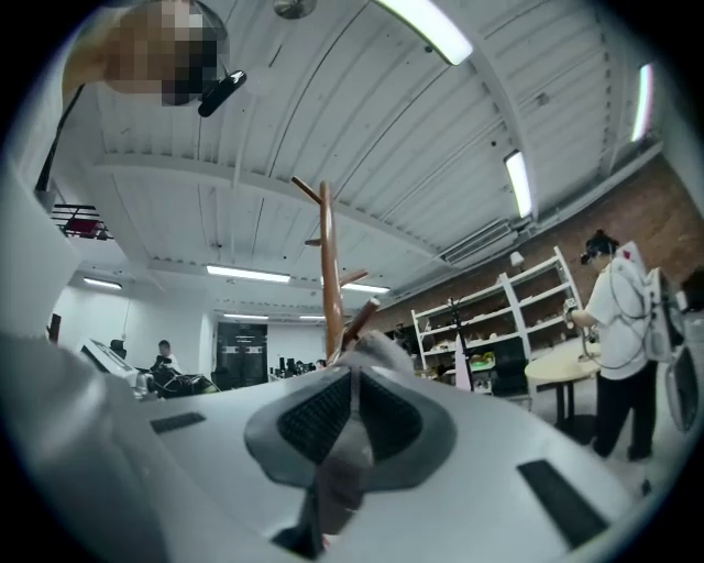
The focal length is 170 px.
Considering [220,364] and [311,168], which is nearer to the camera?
[311,168]

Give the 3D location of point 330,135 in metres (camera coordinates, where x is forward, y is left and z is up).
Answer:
(1.108, 0.188, 1.205)

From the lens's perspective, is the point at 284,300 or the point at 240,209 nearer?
the point at 240,209

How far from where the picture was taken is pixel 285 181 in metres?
1.440

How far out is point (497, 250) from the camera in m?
2.558

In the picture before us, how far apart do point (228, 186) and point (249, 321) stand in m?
3.816

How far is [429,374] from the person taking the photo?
2.899 m

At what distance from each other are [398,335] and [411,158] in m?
3.717

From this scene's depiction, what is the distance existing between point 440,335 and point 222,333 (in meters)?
5.278

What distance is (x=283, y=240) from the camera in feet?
7.306

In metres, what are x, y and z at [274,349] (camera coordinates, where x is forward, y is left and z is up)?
(3.795, 1.989, -1.714)

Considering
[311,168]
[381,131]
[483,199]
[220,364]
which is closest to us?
[381,131]

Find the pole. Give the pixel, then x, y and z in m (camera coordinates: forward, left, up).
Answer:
[329,286], at (0.280, 0.041, -0.009)

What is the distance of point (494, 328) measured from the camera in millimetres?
2292

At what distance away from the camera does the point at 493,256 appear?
2638 millimetres

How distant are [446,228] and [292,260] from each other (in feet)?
8.523

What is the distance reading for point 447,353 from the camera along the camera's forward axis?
9.618 ft

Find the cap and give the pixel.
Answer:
(380,349)

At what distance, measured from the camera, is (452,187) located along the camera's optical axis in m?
1.684
